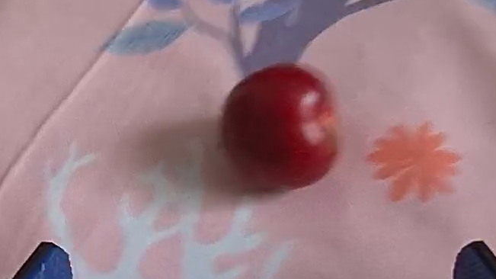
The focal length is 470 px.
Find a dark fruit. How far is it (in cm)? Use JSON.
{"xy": [278, 119], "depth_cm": 14.1}
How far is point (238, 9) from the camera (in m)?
0.236
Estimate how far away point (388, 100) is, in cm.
17.9
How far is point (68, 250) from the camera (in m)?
0.150
